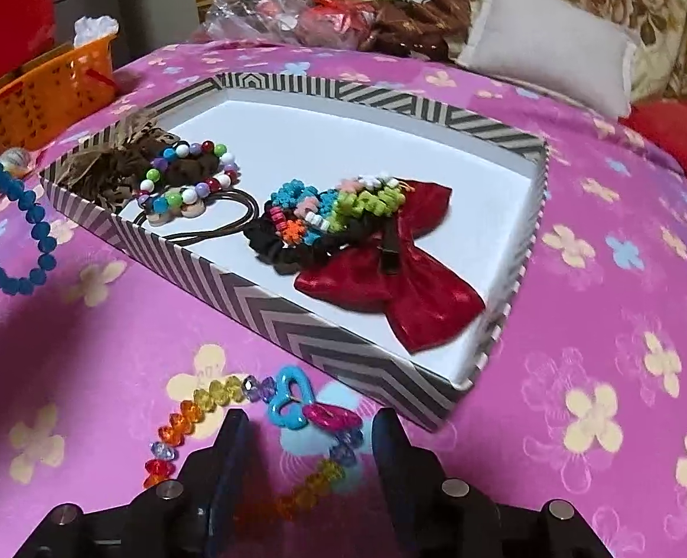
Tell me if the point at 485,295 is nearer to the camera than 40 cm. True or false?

true

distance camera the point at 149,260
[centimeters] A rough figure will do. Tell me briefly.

The range from the camera to the point at 149,260 is 16 cm.

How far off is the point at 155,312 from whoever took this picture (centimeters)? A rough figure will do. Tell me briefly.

The z-distance from the camera to the point at 155,312 is 16 cm.

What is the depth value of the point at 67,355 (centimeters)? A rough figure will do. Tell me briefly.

Measured from the camera, the point at 67,355 is 14 cm away.

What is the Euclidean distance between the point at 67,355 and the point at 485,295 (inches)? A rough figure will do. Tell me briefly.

From the point at 67,355 to the point at 485,295 it is 8 in.

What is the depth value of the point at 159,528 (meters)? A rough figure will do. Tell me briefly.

The depth of the point at 159,528 is 0.05 m.

